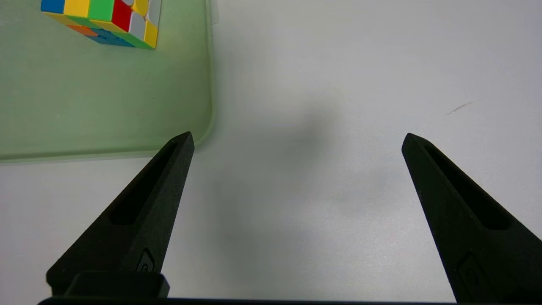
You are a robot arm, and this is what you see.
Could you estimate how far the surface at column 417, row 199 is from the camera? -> 22.6 cm
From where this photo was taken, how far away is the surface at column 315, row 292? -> 23.5 cm
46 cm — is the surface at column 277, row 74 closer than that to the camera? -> yes
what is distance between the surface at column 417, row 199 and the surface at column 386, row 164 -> 3.8 cm
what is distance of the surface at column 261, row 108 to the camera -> 23.7 cm
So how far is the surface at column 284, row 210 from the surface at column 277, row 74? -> 11.7 cm
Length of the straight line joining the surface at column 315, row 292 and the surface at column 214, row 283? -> 9.0 cm
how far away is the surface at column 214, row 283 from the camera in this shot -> 24.4 cm
